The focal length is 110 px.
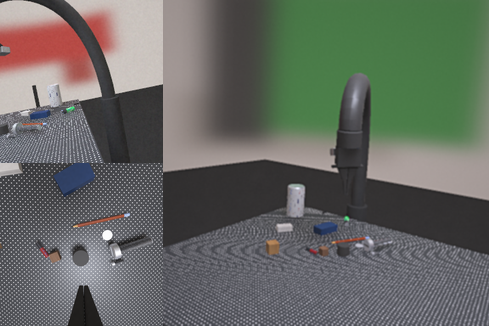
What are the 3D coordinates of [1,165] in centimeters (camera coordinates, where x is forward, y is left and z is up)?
(23.5, 16.4, 16.4)

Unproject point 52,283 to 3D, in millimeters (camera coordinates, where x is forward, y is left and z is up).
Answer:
(298, 77, -103)

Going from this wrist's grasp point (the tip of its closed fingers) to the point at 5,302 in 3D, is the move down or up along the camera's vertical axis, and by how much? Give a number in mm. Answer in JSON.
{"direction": "down", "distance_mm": 105}

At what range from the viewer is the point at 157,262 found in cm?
30.7

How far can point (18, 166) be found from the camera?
0.777 ft

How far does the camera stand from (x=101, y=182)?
26.8 centimetres

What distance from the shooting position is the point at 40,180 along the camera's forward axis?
0.852 feet

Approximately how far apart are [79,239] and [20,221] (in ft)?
0.482

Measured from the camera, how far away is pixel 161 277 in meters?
0.314

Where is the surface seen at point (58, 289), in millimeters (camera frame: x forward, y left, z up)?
(301, 61, -118)

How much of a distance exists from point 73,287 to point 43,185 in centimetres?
26.3

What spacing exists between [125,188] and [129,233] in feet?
0.356

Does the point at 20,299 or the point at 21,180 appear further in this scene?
the point at 20,299

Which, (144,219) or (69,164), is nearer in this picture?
(69,164)

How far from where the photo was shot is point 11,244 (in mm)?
277

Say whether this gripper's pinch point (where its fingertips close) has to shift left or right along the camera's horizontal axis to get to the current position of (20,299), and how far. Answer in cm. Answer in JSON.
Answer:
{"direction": "left", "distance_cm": 16.3}

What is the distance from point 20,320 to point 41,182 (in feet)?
1.178

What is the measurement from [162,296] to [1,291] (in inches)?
17.27

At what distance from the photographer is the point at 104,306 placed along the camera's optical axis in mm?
316

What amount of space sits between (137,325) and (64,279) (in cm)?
25.8

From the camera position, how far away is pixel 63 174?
0.786 feet

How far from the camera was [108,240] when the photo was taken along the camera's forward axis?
0.950 feet

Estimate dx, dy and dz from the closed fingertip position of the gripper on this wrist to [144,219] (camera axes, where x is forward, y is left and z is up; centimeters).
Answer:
(17.5, -15.6, 10.9)

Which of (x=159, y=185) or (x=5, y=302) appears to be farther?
(x=5, y=302)

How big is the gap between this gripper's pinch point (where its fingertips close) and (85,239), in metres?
0.184
